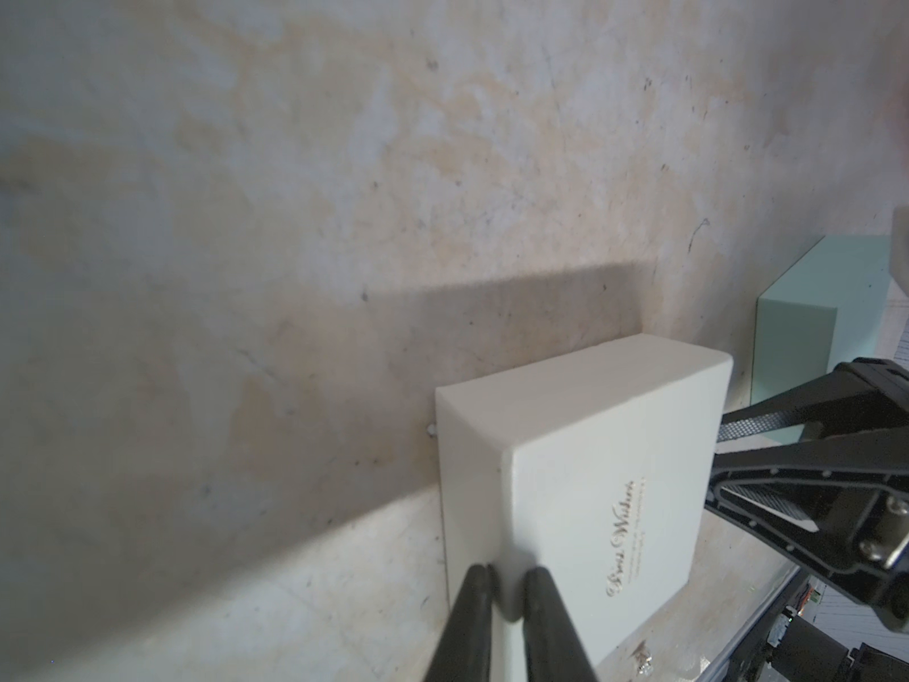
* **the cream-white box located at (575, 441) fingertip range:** 0.039m
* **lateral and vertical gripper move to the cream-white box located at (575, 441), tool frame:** right: 0.018m, then up: 0.033m
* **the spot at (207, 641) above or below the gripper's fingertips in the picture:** below
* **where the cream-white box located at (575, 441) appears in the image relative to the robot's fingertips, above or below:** above
